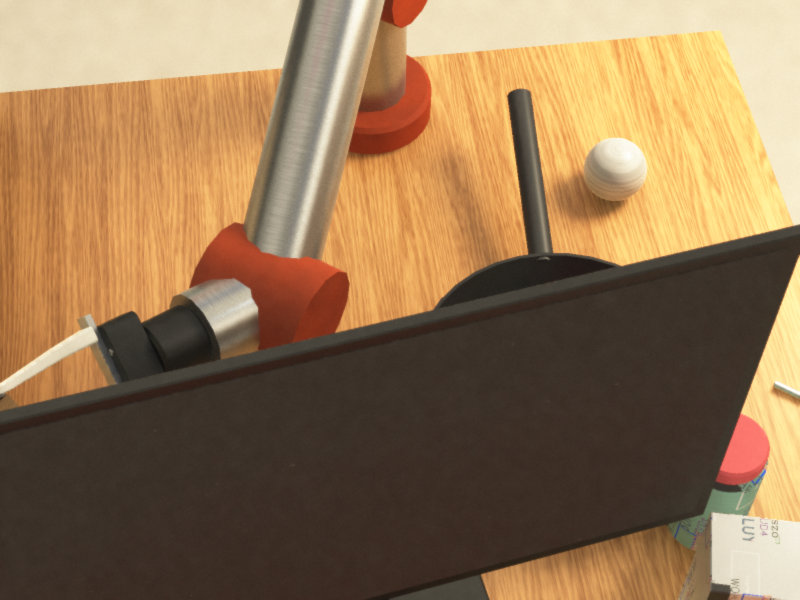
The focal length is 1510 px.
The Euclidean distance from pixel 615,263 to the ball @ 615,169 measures 0.10 metres.
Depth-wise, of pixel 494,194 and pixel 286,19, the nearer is pixel 494,194.
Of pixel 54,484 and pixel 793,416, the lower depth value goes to pixel 54,484.
